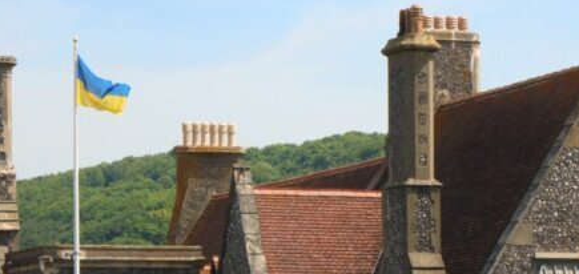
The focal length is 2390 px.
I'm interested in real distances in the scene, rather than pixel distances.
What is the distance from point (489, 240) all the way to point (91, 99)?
10732 mm

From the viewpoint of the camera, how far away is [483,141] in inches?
2035

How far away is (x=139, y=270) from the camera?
53868 mm

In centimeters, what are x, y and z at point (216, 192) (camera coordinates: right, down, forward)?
(-205, 154, 6670)

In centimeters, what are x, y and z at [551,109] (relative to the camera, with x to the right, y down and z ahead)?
(547, -57, 4971)

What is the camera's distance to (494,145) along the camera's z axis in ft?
168

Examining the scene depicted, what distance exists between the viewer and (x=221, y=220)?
60638 mm

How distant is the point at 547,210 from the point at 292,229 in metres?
6.32

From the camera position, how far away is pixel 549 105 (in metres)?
50.0

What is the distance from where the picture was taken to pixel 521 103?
5137cm

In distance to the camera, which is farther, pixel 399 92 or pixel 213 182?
pixel 213 182

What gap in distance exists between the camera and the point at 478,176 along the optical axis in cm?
5068

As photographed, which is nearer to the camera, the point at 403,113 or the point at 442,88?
the point at 403,113

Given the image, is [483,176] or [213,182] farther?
[213,182]

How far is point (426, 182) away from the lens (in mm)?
48538

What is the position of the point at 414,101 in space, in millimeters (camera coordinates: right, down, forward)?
(2549, -719, 48607)

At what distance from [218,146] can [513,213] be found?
20035mm

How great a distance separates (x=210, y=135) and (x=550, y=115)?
63.1 feet

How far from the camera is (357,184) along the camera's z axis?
57.7m

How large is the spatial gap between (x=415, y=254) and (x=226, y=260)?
5.81 metres

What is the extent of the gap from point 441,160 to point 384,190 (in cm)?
381
